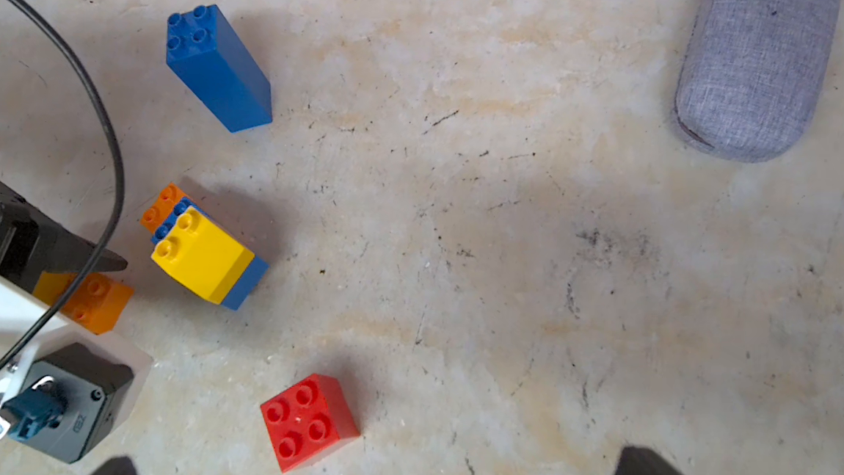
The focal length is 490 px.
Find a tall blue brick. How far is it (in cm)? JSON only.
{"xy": [219, 68], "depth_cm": 29.7}
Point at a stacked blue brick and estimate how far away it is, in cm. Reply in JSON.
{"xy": [249, 279], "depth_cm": 28.6}
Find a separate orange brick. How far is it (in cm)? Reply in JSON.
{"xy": [91, 302], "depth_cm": 30.6}
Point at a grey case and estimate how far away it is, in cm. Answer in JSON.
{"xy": [764, 23], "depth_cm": 25.7}
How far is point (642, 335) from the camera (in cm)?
25.5
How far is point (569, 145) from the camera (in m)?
0.298
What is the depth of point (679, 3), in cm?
31.6
